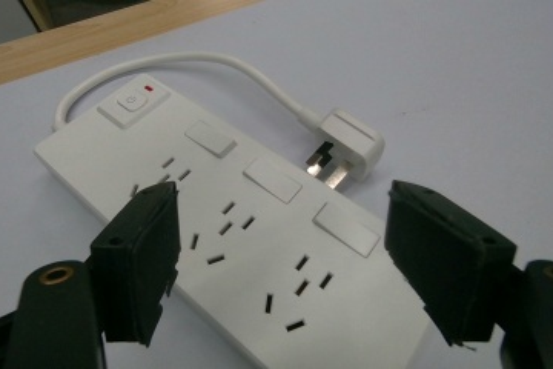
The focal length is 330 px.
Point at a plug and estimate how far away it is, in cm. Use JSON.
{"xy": [352, 145], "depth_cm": 17.7}
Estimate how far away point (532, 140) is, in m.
0.216
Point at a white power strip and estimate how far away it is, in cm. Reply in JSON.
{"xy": [291, 280], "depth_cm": 14.6}
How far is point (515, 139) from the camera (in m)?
0.217
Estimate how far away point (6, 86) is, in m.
0.256
